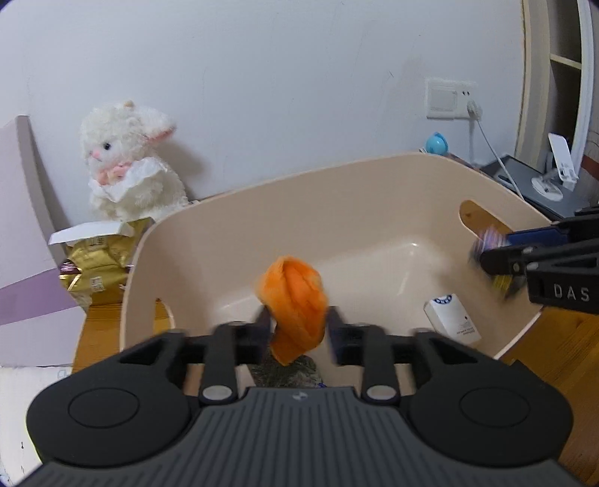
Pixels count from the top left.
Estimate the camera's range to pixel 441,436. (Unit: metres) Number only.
0.041
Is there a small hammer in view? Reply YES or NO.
NO.
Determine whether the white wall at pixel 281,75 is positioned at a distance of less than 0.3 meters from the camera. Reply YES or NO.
NO.
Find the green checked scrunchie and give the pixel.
Not in frame.
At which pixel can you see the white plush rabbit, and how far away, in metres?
129,165, 0.325 meters
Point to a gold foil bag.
98,262
